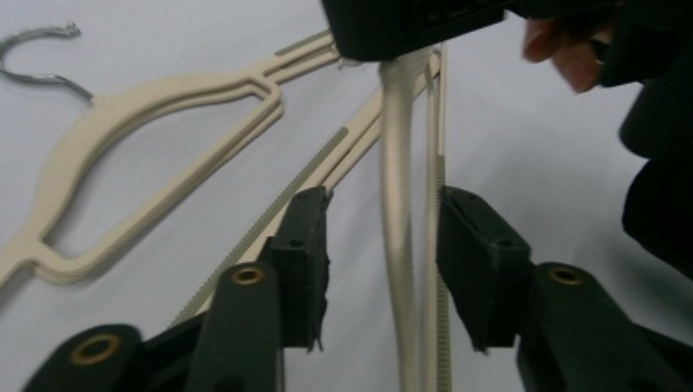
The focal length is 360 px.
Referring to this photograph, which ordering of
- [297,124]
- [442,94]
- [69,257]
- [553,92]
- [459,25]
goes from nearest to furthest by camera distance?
[459,25] → [69,257] → [297,124] → [442,94] → [553,92]

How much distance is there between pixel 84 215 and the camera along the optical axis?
0.172 metres

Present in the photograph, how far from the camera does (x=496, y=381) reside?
0.170 m

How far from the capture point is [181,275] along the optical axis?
166mm

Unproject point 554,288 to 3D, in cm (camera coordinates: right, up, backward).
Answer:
(3.7, -1.7, -6.5)

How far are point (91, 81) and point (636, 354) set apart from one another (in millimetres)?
271

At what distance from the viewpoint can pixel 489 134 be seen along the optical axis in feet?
0.868

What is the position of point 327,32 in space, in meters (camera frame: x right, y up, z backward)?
(-0.015, 0.129, -0.286)

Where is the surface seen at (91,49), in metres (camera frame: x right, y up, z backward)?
(-0.163, 0.093, -0.229)

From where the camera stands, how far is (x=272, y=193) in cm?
20.1

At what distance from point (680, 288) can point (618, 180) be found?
81 millimetres

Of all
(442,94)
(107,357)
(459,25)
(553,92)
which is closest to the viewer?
(107,357)

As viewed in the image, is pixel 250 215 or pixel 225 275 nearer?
pixel 225 275

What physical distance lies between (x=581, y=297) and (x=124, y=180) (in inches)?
7.87

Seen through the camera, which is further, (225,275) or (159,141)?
(159,141)

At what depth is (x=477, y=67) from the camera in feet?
1.010

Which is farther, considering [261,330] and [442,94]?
[442,94]

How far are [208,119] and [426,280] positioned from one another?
0.157 meters

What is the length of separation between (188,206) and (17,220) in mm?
73

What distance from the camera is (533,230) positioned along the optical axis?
224mm

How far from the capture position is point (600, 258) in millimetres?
222

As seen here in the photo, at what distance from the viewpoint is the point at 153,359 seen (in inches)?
2.52

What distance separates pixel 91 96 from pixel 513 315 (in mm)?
240
